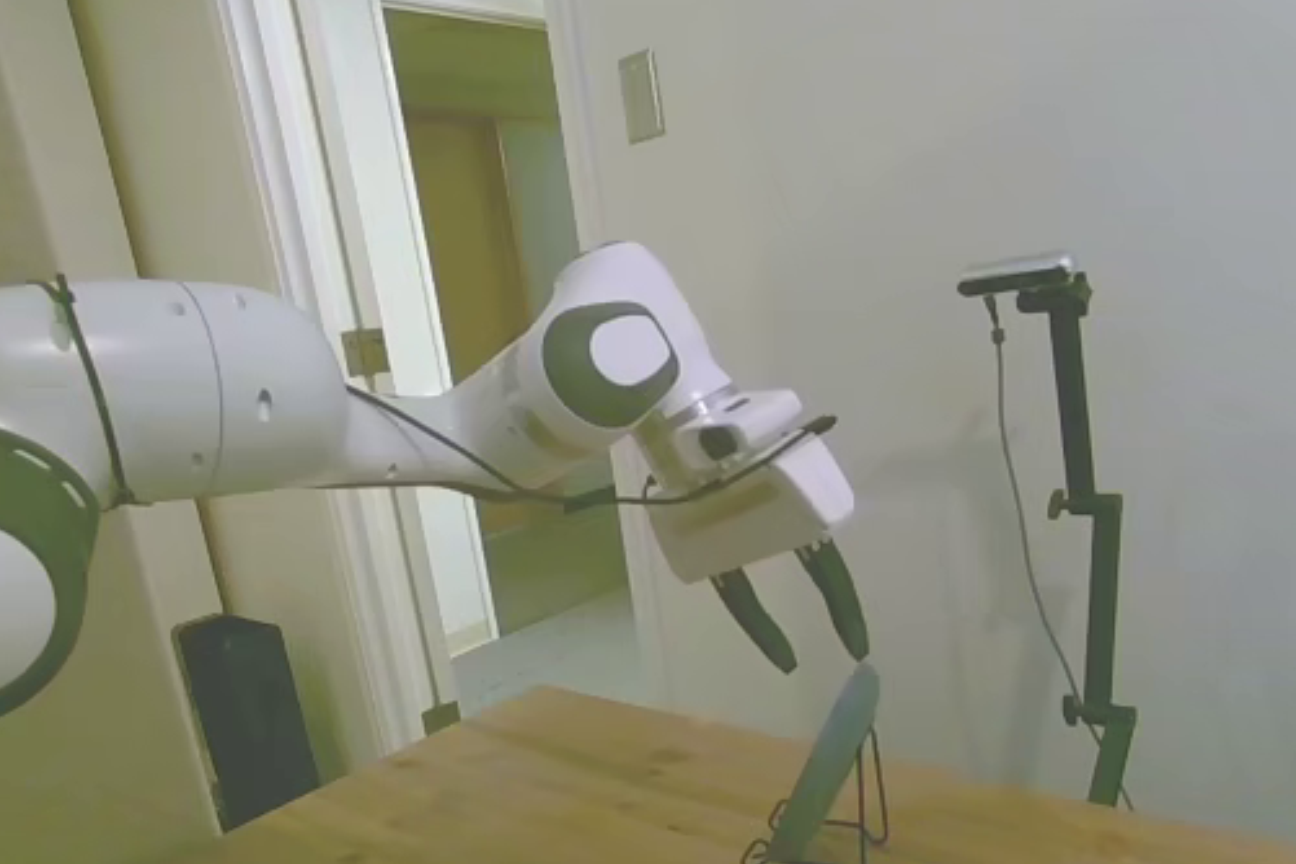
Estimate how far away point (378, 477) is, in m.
0.664
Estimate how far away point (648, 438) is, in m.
0.740
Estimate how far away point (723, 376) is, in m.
0.743
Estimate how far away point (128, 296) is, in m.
0.471
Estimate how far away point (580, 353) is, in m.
0.645
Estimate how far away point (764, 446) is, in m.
0.696
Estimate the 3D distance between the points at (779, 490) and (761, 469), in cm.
1.9
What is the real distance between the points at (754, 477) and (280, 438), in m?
0.327
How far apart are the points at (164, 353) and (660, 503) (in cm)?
41.4
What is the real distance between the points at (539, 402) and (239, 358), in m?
0.207
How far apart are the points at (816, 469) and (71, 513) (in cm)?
44.1
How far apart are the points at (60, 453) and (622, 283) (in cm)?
38.1
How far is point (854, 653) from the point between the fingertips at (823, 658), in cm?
4.9
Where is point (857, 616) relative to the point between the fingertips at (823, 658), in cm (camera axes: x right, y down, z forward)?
1.9, -3.4, -4.3
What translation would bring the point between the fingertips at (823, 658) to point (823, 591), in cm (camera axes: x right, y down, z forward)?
-0.7, -5.4, -5.5
